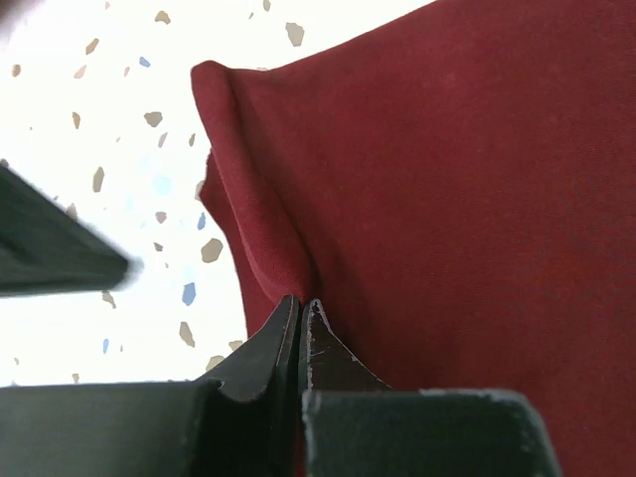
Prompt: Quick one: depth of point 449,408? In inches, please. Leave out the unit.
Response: 1.3

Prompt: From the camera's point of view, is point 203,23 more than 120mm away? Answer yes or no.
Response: Yes.

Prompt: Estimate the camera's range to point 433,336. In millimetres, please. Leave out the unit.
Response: 166

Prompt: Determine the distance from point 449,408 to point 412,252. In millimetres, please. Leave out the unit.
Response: 142

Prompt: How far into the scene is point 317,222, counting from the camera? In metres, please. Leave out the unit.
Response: 0.182

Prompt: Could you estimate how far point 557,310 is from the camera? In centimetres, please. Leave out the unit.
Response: 14.4

